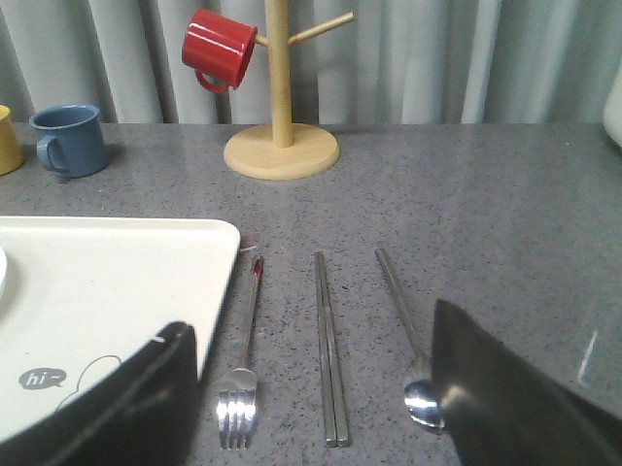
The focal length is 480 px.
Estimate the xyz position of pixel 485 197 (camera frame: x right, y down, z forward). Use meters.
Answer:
(0.192, -0.026, 0.520)

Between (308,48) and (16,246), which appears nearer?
(16,246)

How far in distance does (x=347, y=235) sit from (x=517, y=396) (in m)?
0.39

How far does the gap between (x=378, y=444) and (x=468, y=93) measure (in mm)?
530

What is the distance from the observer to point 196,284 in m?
0.41

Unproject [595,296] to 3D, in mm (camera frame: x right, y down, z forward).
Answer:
(233, 61, 392)

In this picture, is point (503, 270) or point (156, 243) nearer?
point (503, 270)

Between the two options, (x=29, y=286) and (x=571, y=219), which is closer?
(x=29, y=286)

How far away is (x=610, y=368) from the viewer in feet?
1.09

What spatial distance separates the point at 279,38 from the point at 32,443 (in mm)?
528

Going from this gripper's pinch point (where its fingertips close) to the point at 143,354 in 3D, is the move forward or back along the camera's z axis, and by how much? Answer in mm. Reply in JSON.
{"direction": "back", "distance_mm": 22}

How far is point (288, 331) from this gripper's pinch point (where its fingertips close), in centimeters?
25.8

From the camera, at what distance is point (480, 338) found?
3.83 inches

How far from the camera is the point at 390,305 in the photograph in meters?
0.39

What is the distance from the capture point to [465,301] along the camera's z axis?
390 mm

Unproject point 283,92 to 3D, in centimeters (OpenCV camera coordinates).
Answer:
(-3.0, -15.6, 57.8)

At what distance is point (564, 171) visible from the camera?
0.56 meters

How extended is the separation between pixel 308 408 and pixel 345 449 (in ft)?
0.12

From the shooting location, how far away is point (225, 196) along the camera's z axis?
53.4 centimetres

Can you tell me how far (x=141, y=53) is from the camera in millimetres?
679

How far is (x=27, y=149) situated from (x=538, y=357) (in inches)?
25.37

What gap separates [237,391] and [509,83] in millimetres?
580

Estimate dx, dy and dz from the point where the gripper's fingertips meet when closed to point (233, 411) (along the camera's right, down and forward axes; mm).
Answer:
(-50, 88, 189)

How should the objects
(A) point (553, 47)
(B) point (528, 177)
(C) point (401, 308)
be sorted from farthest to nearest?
(A) point (553, 47)
(B) point (528, 177)
(C) point (401, 308)

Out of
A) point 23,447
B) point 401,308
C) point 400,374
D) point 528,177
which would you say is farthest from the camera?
point 528,177

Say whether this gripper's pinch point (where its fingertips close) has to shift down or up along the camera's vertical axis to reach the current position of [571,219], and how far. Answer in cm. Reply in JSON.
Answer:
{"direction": "up", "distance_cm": 3.4}

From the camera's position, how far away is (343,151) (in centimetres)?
62.2
